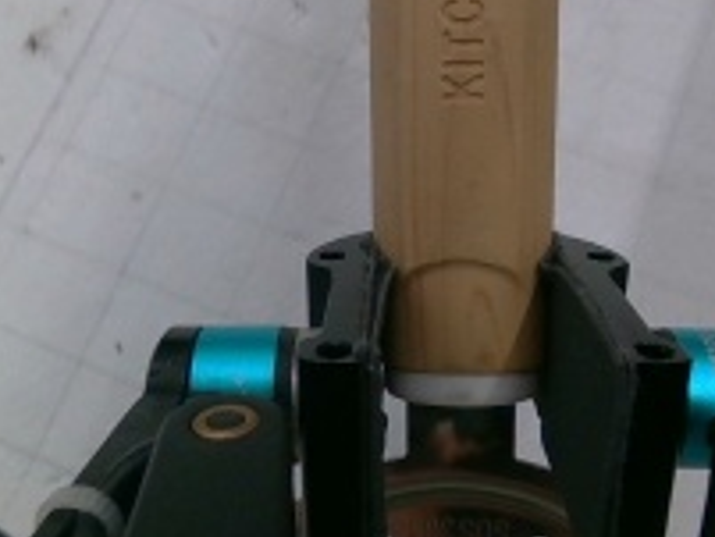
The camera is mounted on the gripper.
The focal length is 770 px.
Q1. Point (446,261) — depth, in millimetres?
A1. 94 millimetres

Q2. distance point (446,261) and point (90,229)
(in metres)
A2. 0.096 metres

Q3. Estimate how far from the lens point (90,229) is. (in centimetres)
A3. 16.3 centimetres

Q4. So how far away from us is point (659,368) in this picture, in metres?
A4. 0.072 metres

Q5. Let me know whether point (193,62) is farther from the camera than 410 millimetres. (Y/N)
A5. N

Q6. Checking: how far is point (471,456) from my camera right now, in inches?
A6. 3.7 inches

